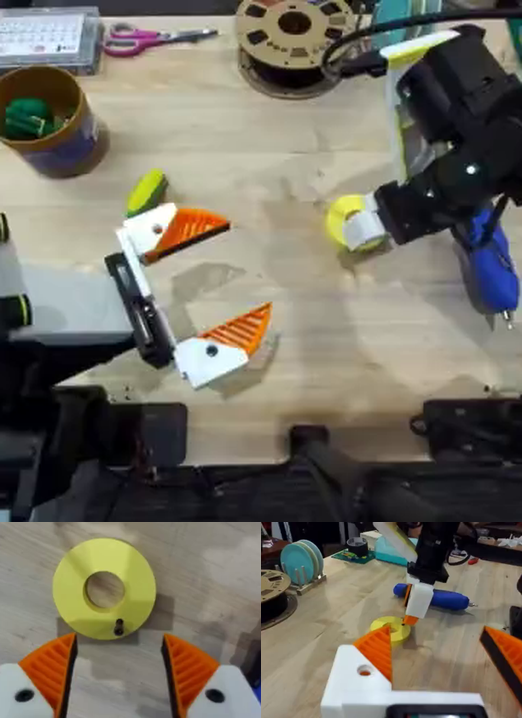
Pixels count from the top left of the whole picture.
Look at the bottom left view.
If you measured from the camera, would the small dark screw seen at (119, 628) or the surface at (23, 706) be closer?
The surface at (23, 706) is closer.
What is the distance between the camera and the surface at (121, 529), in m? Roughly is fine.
It's 0.21 meters away.
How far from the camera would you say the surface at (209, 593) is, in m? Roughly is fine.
Roughly 0.23 meters.
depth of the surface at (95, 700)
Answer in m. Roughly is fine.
Estimated at 0.27 meters.
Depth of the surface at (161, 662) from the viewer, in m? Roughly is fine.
It's roughly 0.26 meters from the lens.
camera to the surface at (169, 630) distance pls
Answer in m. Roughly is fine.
Estimated at 0.24 meters.
